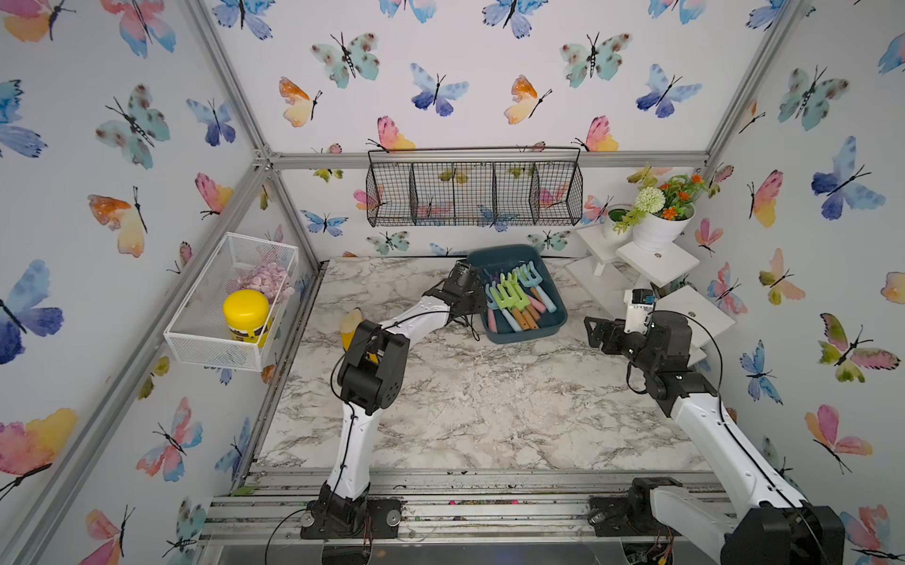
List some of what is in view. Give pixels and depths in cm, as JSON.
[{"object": "yellow lidded jar", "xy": [246, 310], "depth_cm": 64.5}, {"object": "artificial flowers", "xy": [674, 199], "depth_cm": 84.3}, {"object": "white flower pot", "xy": [656, 232], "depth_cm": 89.4}, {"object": "small white pot", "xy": [612, 213], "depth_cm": 104.2}, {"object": "pink items bag", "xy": [272, 280], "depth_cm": 70.5}]
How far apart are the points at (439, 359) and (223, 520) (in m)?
0.59
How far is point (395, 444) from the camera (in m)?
0.85
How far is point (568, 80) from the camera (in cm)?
83.8
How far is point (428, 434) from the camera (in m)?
0.87
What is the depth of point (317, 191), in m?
1.05
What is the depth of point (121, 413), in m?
0.52
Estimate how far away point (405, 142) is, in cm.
95.4
